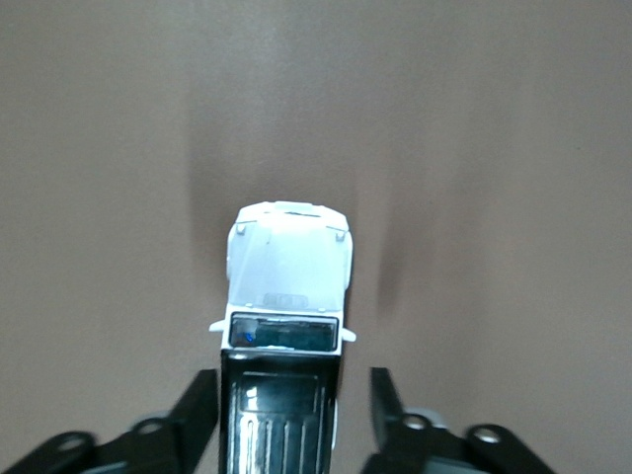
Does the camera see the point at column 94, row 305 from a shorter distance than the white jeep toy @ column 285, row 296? no
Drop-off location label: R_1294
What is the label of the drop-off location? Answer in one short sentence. The drop-off location is labelled R_1294.
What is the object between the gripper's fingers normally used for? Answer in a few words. Playing or display
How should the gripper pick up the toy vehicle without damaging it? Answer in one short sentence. Grip it gently by the sides of its body, keeping clear of the small side mirrors.
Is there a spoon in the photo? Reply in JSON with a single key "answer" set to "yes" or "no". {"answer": "no"}
